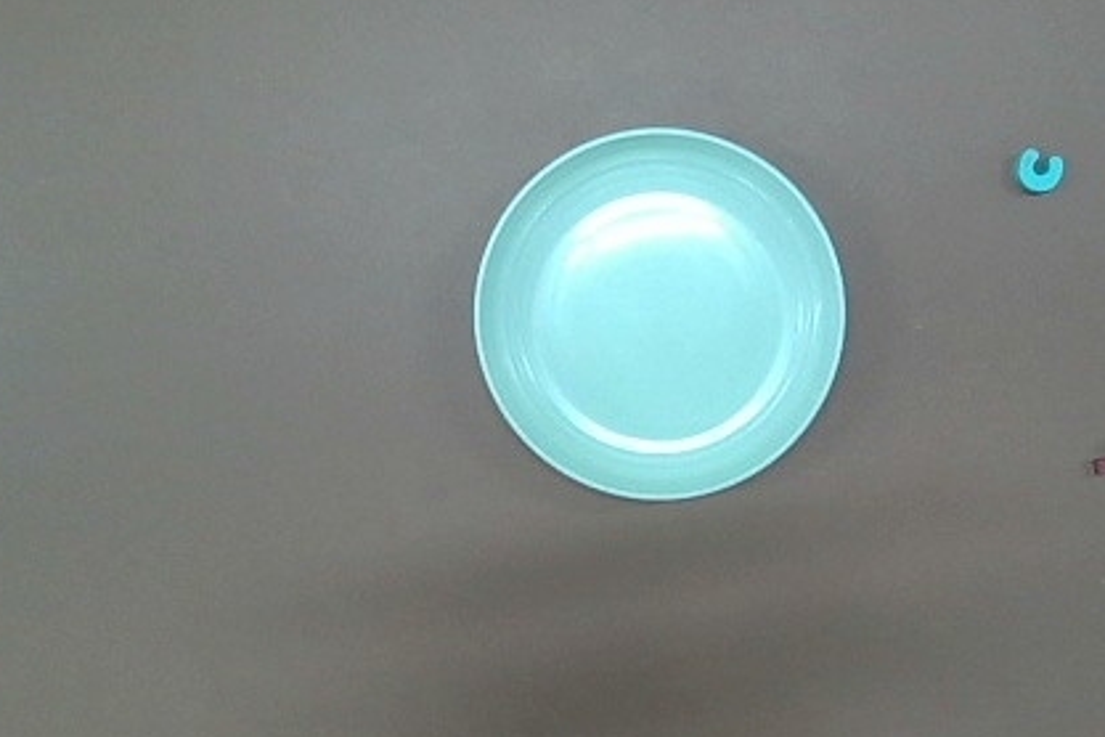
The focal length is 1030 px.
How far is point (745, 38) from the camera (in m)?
0.56
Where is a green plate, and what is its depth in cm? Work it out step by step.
Location: (658, 295)
Endpoints: (529, 183), (789, 444)
Size in pixels = sqrt((789 - 529)**2 + (444 - 183)**2) = 368 px
Real size ~ 19.7 cm
Distance = focal length * real size / size in pixels = 1030 * 19.7 / 368 = 55.1 cm
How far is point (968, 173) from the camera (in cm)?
56.6
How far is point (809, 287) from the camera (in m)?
0.55
